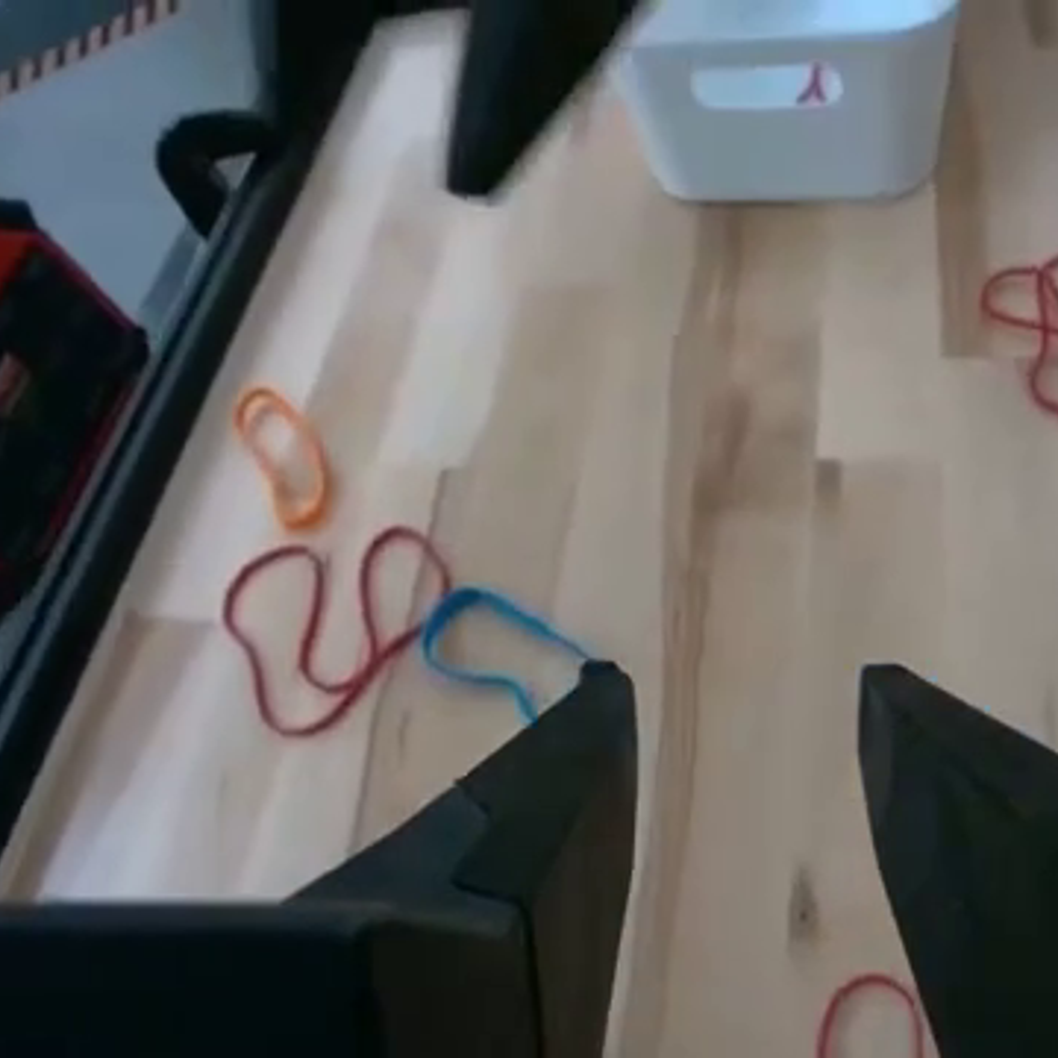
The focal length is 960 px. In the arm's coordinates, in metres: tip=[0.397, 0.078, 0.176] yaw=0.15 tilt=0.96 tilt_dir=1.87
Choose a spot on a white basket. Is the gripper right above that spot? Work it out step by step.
White basket: pixel (789, 89)
Where the gripper would land: (840, 977)
Error right in the image ≈ 0.015 m, after correcting for the viewing angle (in raw pixels, the point is left of the landing spot)
Error up in the image ≈ 0.299 m
Image right, in the arm's axes = (cos(yaw), sin(yaw)) = (cos(0.15), sin(0.15)) = (0.989, 0.149)
Image up, in the arm's axes = (-sin(yaw), cos(yaw)) = (-0.149, 0.989)
Move = error right × image right + error up × image up = 0.015 × (0.989, 0.149) + 0.299 × (-0.149, 0.989) = (-0.030, 0.298) m
New position = tip + move = (0.397, 0.078) + (-0.030, 0.298) = (0.367, 0.376) m
Distance to move = √((-0.030)² + 0.298²) = 0.300 m
Lined up (within 0.02 m)? 0.300 ≥ 0.02, so no
